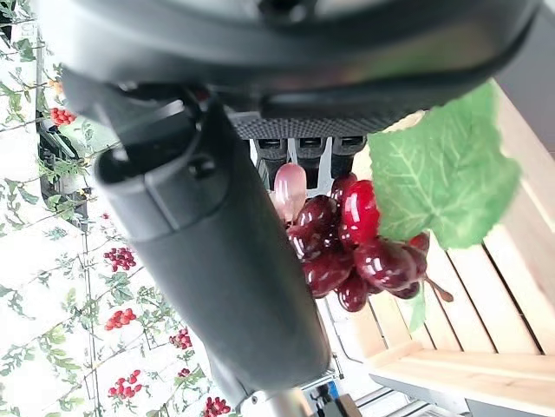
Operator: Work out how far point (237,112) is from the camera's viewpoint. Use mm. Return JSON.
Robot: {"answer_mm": 83}
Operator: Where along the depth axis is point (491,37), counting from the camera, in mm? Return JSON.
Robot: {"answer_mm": 68}
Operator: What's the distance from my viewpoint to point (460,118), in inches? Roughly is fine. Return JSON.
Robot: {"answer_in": 6}
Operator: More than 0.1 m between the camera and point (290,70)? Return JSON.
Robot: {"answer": false}
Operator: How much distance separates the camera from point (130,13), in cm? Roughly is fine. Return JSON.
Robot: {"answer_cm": 7}
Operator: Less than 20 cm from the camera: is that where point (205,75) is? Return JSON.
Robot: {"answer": true}
